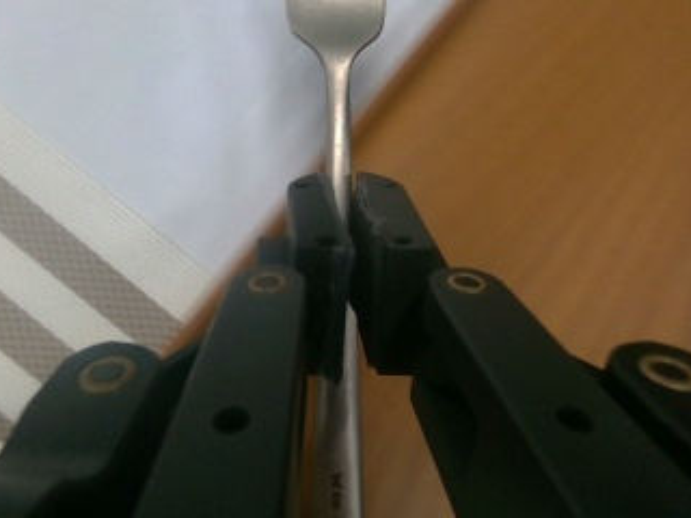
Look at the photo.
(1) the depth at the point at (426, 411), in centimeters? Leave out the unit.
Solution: 8.4
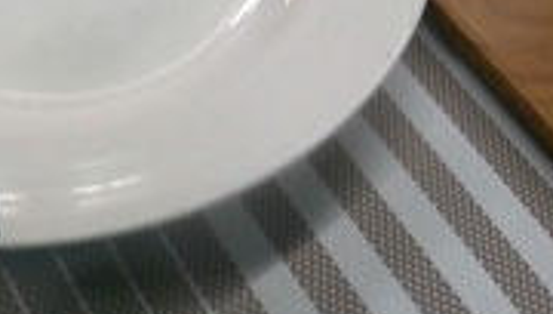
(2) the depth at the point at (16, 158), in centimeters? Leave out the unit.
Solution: 15.0
